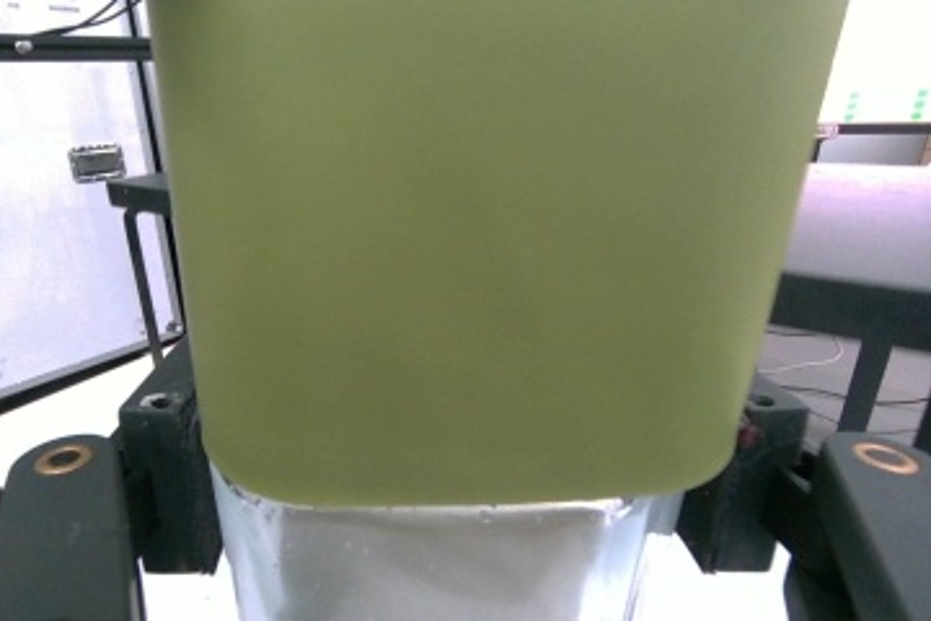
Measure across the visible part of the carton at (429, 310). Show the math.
Real size: about 5.8 cm
Edges: (187, 310), (766, 310)
Size in pixels = 766 - 187 = 579 px
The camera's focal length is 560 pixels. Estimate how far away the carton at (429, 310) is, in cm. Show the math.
Depth = focal length * real size / size in pixels = 560 * 5.8 / 579 = 5.6 cm
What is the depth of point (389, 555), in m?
0.065
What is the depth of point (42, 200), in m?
1.616
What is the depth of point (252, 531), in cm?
6.8
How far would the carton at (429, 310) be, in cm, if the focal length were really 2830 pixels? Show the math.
Depth = focal length * real size / size in pixels = 2830 * 5.8 / 579 = 28.3 cm
